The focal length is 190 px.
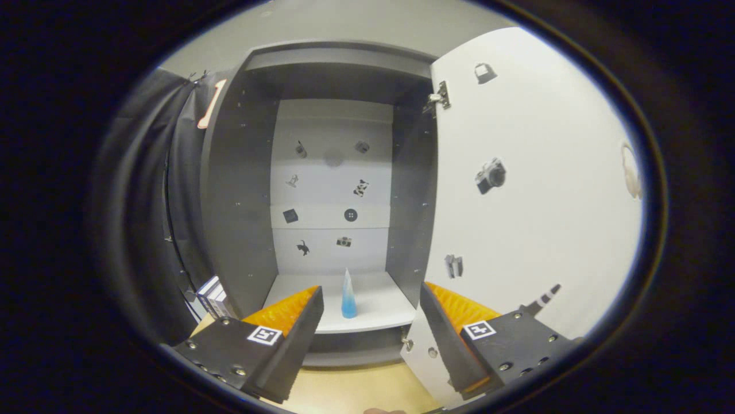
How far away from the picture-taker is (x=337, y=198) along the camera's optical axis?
552 millimetres

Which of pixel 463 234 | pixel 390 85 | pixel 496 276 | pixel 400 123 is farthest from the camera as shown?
pixel 400 123

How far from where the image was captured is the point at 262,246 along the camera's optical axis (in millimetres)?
417

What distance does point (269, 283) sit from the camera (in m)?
0.419

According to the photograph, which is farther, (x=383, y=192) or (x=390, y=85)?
(x=383, y=192)

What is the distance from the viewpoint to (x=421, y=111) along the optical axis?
0.353 meters

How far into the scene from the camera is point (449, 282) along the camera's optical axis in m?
0.267

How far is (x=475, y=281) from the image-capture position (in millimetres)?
214

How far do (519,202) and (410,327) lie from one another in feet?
1.232

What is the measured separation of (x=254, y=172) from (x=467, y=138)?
0.434 metres

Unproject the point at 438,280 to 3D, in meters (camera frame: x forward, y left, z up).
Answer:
(0.297, -0.115, -0.132)

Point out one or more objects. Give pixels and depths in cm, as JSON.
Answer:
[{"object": "cabinet shelf", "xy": [378, 307], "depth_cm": 39.9}, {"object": "open door", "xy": [528, 184], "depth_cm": 14.1}]

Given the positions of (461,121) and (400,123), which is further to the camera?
(400,123)

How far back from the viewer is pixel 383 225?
0.595 metres

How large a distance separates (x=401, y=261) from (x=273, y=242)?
1.247ft

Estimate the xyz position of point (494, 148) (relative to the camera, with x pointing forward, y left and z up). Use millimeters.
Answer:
(180, -146, 92)

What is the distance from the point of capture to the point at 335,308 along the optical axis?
387 mm

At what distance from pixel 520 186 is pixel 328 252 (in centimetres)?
53.1
